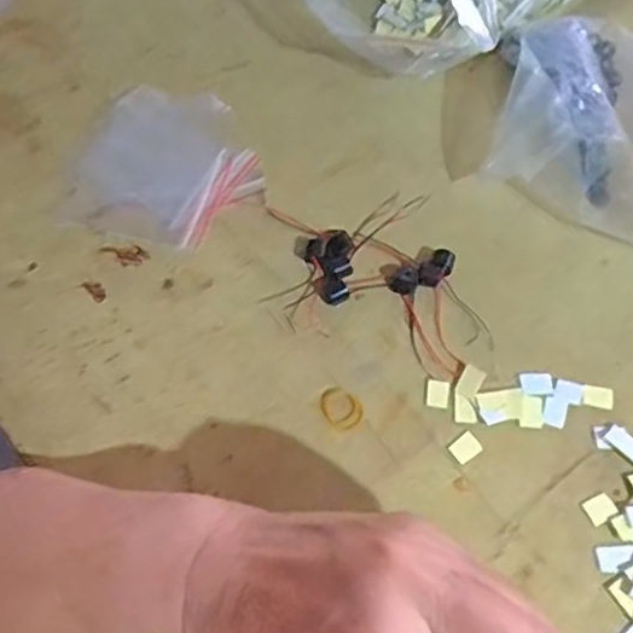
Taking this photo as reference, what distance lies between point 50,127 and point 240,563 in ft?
0.951

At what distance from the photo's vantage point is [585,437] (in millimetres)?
345

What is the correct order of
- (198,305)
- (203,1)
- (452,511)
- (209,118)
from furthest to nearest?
(203,1) → (209,118) → (198,305) → (452,511)

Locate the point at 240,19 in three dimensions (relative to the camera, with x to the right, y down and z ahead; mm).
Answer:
(-48, -189, 447)

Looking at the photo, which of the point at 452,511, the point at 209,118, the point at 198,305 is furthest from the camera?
the point at 209,118

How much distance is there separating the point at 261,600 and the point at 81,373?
0.159m

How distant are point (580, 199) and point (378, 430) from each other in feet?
0.536

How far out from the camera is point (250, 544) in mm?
253

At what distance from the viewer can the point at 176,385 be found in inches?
13.47

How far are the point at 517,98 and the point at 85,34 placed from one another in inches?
10.43

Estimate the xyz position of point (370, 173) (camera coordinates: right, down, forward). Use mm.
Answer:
(30, -81, 403)

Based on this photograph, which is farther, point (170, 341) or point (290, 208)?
point (290, 208)

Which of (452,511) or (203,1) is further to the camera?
(203,1)

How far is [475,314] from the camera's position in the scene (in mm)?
366

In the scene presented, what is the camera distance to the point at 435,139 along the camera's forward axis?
417 mm

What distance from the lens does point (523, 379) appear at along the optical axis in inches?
13.91

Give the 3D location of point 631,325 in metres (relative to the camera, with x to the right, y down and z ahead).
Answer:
(0.159, 0.004, 0.375)

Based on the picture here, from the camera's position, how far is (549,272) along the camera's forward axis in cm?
38.3

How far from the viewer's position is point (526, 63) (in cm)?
38.7

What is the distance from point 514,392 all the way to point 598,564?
81 mm

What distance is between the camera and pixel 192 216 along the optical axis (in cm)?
37.9

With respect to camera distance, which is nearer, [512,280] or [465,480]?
[465,480]

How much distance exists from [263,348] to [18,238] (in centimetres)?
14.4
